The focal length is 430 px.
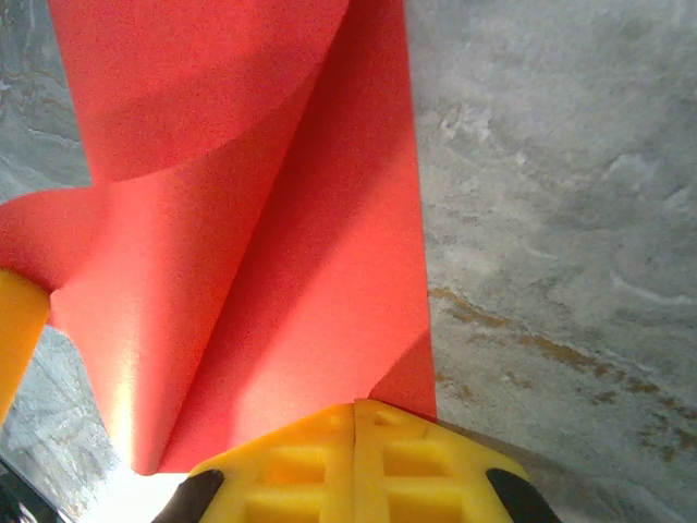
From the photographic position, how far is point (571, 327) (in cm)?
6.3

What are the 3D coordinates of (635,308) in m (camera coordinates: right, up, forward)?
(0.039, -0.006, 0.058)

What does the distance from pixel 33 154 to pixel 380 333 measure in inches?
5.76

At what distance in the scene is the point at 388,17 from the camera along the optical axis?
6.5 centimetres

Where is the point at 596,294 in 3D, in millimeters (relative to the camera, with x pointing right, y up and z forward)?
(35, -5, 60)

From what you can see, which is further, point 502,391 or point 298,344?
point 298,344

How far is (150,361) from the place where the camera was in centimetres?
10.7

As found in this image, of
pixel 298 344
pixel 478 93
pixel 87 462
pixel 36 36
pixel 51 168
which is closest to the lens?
pixel 478 93

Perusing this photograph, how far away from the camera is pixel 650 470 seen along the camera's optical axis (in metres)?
0.063

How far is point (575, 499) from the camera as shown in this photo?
71 mm

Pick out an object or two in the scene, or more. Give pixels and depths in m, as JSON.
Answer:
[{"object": "sheet", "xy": [251, 218], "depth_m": 0.088}]

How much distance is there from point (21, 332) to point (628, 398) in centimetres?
11.7

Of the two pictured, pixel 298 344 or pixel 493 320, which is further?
pixel 298 344

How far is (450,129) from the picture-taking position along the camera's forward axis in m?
0.065

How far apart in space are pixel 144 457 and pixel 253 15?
13.5 centimetres

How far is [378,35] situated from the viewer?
0.066m

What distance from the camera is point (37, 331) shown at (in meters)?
0.096

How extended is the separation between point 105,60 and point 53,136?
4.6cm
